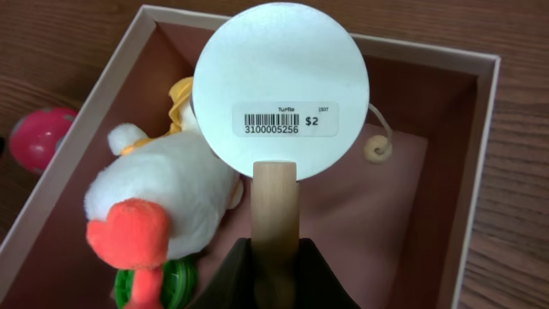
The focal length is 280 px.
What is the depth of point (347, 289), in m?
0.18
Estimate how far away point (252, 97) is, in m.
0.08
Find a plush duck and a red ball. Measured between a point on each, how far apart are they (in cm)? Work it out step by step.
Plush duck: at (163, 193), depth ≈ 14.8 cm
Red ball: at (39, 131), depth ≈ 21.0 cm
Gap across the image ≈ 12.6 cm
Depth gap = 21.0 - 14.8 = 6.2 cm
Straight-line distance = sqrt(gap across the image^2 + depth gap^2) = sqrt(12.6^2 + 6.2^2) = 14.0 cm
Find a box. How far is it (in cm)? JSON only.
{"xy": [433, 81], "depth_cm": 14.1}
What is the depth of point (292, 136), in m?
0.09
